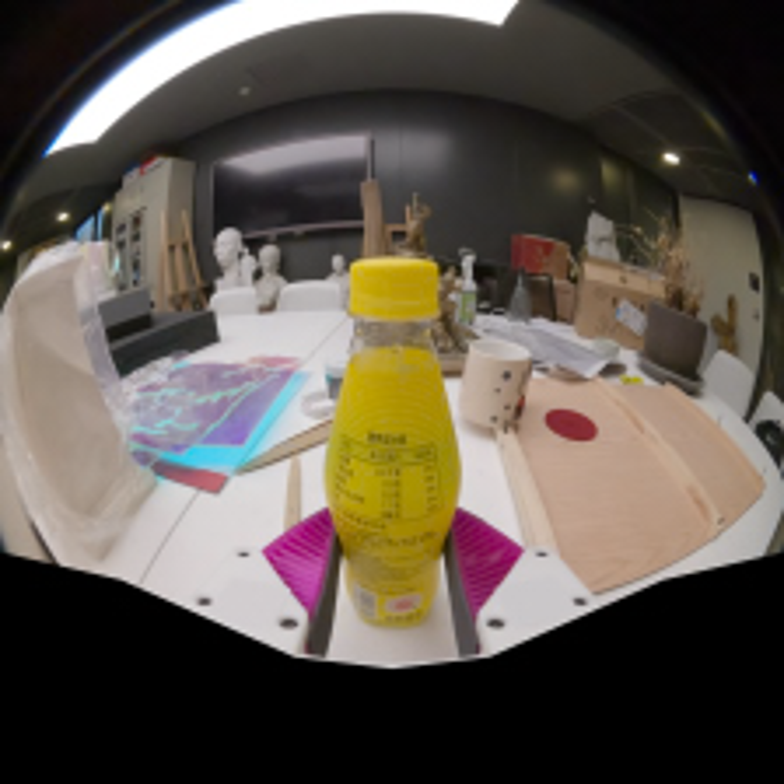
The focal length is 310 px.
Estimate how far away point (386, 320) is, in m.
0.092
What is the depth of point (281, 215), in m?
2.158
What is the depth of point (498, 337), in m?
0.799
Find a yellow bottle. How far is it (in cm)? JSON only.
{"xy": [393, 460], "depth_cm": 10.1}
